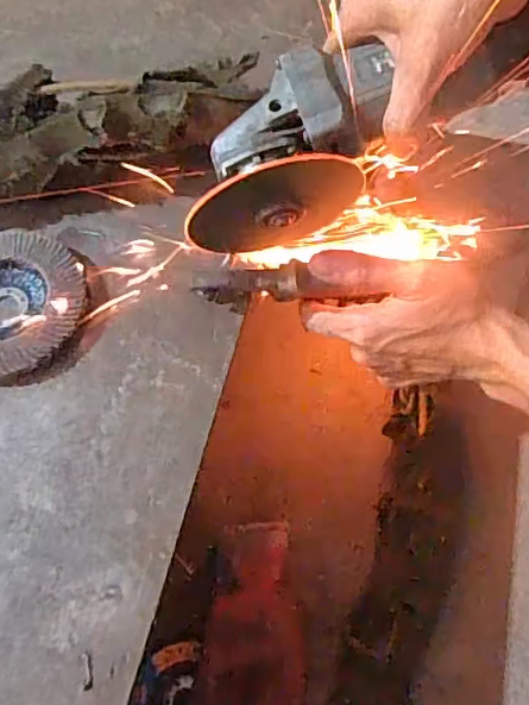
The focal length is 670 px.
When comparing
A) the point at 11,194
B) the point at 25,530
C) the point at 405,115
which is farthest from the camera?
the point at 11,194

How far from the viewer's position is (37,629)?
1.207 ft

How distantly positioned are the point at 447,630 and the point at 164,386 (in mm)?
289

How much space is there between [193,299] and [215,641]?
25.3 centimetres

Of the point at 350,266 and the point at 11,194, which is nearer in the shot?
the point at 350,266

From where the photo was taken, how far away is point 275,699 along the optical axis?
508mm

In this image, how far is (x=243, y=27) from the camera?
52.2 cm

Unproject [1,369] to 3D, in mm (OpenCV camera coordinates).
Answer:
(-149, 6, 414)

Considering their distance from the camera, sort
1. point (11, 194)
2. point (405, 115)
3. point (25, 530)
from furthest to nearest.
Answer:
1. point (11, 194)
2. point (25, 530)
3. point (405, 115)

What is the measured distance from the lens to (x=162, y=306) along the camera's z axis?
0.428 m

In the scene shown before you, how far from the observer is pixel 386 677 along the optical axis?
1.663 feet

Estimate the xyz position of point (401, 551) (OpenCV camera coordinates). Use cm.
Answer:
(11.0, 15.1, 53.9)

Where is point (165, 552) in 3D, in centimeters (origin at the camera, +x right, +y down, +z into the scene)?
(-4.8, 10.1, 37.8)

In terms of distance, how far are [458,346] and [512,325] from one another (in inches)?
1.39

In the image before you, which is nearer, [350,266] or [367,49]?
[367,49]

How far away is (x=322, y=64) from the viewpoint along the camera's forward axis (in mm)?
356

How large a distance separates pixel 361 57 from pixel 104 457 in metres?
0.266

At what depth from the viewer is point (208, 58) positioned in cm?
51.3

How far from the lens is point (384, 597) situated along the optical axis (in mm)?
528

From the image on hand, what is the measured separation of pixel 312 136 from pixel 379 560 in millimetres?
336

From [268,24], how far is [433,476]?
1.291 feet

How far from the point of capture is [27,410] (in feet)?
1.346
